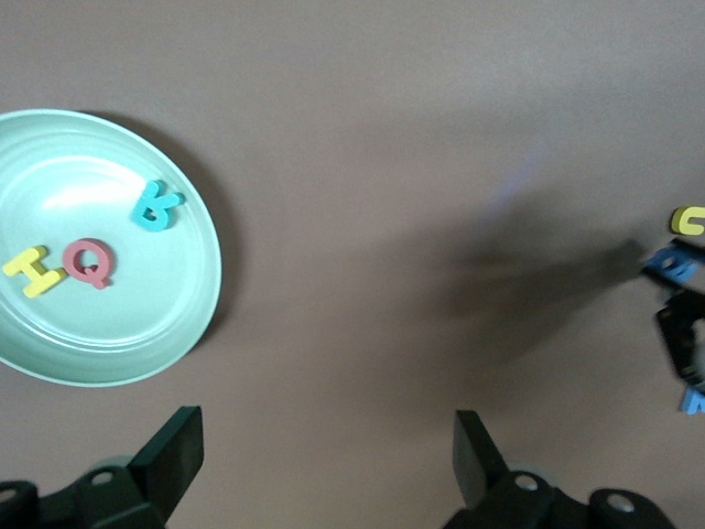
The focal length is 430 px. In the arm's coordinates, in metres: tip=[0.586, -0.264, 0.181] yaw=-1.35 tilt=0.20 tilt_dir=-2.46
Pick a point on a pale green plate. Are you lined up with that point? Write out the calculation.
Pale green plate: pixel (165, 331)
Going straight down, the gripper lands at: (322, 286)
Offset right in the image ≈ -0.123 m
Offset up in the image ≈ -0.028 m
Image right, in the arm's axes = (cos(yaw), sin(yaw)) = (cos(-1.35), sin(-1.35)) = (0.219, -0.976)
Image up, in the arm's axes = (-sin(yaw), cos(yaw)) = (0.976, 0.219)
Move = offset right × image right + offset up × image up = -0.123 × (0.219, -0.976) + (-0.028) × (0.976, 0.219) = (-0.054, 0.114) m
Goal = tip + move = (0.586, -0.264) + (-0.054, 0.114) = (0.532, -0.150) m
Length of the move = √((-0.054)² + 0.114²) = 0.126 m
Lined up (within 0.02 m)? 0.126 ≥ 0.02, so no
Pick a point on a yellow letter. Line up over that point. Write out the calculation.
Yellow letter: pixel (34, 271)
Going straight down, the gripper lands at: (322, 286)
Offset right in the image ≈ -0.210 m
Offset up in the image ≈ 0.024 m
Image right, in the arm's axes = (cos(yaw), sin(yaw)) = (cos(-1.35), sin(-1.35)) = (0.219, -0.976)
Image up, in the arm's axes = (-sin(yaw), cos(yaw)) = (0.976, 0.219)
Move = offset right × image right + offset up × image up = -0.210 × (0.219, -0.976) + 0.024 × (0.976, 0.219) = (-0.023, 0.210) m
Goal = tip + move = (0.586, -0.264) + (-0.023, 0.210) = (0.563, -0.054) m
Length of the move = √((-0.023)² + 0.210²) = 0.211 m
Lined up already (within 0.02 m)? 0.211 ≥ 0.02, so no
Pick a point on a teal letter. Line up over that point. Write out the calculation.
Teal letter: pixel (158, 205)
Going straight down, the gripper lands at: (322, 286)
Offset right in the image ≈ -0.114 m
Offset up in the image ≈ 0.070 m
Image right, in the arm's axes = (cos(yaw), sin(yaw)) = (cos(-1.35), sin(-1.35)) = (0.219, -0.976)
Image up, in the arm's axes = (-sin(yaw), cos(yaw)) = (0.976, 0.219)
Move = offset right × image right + offset up × image up = -0.114 × (0.219, -0.976) + 0.070 × (0.976, 0.219) = (0.043, 0.127) m
Goal = tip + move = (0.586, -0.264) + (0.043, 0.127) = (0.629, -0.137) m
Length of the move = √(0.043² + 0.127²) = 0.134 m
Lined up already (within 0.02 m)? 0.134 ≥ 0.02, so no
